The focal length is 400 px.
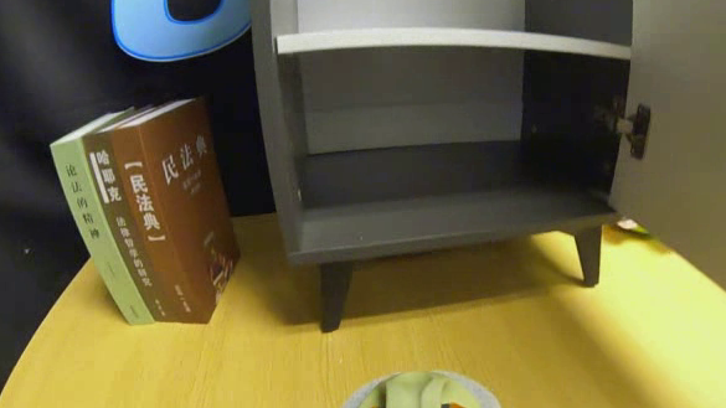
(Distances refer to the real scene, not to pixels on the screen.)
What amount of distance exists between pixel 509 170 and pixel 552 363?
0.274 m

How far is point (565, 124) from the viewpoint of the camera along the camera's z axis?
46.3 cm

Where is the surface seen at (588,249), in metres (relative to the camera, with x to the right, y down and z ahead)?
(0.262, 0.058, 0.405)

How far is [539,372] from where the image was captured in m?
0.320

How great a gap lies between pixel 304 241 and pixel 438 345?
0.180 metres

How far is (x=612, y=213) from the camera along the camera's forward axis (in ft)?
1.161

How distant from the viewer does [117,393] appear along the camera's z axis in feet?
1.055

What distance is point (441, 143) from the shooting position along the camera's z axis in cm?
59.5

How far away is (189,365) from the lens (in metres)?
0.367

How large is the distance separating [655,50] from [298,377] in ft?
1.620

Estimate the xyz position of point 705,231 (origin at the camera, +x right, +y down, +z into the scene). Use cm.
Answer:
(28.1, 2.0, 23.7)

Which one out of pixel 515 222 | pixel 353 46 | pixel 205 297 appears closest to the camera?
pixel 353 46

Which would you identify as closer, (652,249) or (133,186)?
(133,186)

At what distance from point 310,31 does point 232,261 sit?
1.276 feet

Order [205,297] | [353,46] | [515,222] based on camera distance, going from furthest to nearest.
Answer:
[205,297] > [515,222] > [353,46]

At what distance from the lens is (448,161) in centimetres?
51.7

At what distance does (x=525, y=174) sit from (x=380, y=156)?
202 mm

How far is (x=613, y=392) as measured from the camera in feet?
0.911

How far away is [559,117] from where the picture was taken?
0.477m

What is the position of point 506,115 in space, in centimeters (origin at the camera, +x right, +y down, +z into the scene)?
(22.6, -16.3, 58.9)

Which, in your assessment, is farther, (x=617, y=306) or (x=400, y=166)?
(x=400, y=166)

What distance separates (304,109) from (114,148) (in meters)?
0.289
